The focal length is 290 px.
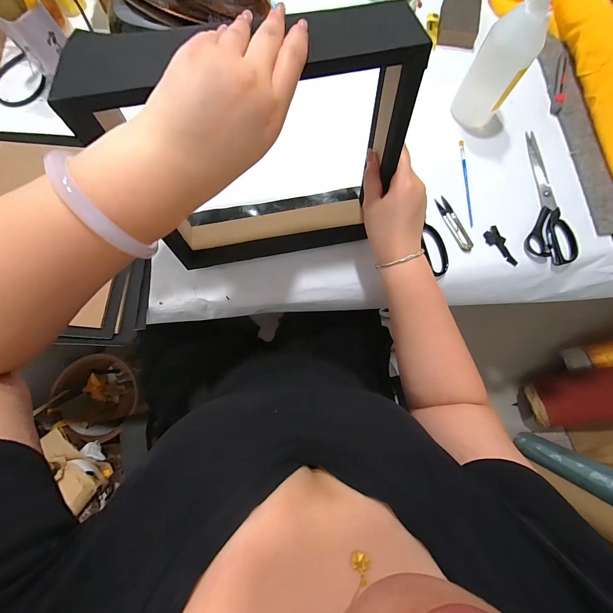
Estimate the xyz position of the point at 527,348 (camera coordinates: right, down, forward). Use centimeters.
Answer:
(88.4, 16.9, 114.1)

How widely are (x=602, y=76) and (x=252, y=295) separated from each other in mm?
707

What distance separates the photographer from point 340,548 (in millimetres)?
181

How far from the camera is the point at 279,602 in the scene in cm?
15.2

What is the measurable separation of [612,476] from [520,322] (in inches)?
21.78

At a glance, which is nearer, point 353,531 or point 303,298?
point 353,531

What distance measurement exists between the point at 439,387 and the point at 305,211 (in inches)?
12.67

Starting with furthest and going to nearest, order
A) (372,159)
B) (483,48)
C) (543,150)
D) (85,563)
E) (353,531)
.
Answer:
(543,150) → (483,48) → (372,159) → (353,531) → (85,563)

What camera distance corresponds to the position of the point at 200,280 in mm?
449

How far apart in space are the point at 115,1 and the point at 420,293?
0.636m

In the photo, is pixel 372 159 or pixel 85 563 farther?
pixel 372 159

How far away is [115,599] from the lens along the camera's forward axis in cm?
14.0

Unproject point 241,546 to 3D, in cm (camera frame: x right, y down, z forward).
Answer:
(-3.9, 14.5, 17.2)

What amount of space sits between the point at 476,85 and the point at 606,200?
28.4cm

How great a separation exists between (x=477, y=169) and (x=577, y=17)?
0.344m

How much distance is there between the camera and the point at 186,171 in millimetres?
197

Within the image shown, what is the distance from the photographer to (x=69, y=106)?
229mm

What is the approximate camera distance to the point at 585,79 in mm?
515

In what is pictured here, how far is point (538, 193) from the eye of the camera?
0.479 meters

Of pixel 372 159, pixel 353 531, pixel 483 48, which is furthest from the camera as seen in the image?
pixel 483 48

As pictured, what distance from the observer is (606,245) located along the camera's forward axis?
46.3 cm

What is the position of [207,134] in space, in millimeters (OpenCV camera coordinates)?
(-67, -116, 193)

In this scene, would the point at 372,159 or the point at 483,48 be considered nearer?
the point at 372,159
